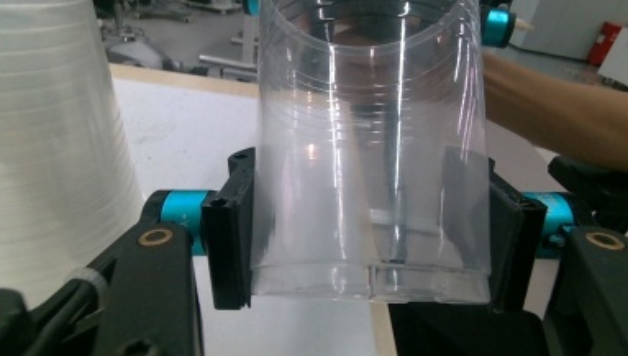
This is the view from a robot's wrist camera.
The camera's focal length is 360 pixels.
Along the viewing direction, how far away is pixel <446, 64>?
Its depth is about 8.0 centimeters.
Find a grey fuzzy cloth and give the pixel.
I don't see a grey fuzzy cloth.
Give a pixel on any cup, and its distance along the optical axis in cm.
<371, 138>, 7.8 centimeters
Tell me how far into the scene pixel <505, 219> sits, measured from the camera.
Looks like 8.0 centimeters.
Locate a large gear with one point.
There isn't a large gear in this view.
